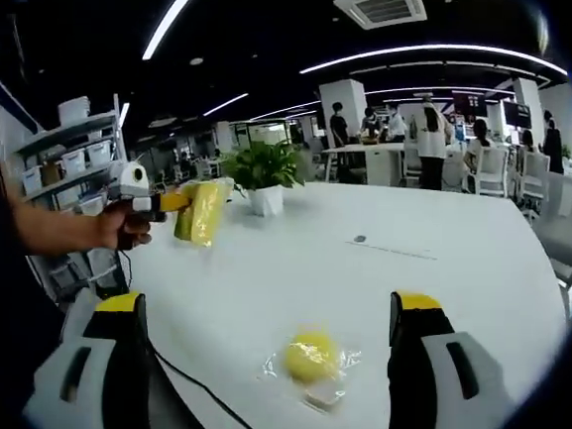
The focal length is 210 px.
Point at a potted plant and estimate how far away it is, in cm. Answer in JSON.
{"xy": [264, 167], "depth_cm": 83.5}
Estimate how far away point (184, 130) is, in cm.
522.7
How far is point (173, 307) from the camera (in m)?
0.421
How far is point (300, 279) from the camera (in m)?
0.477
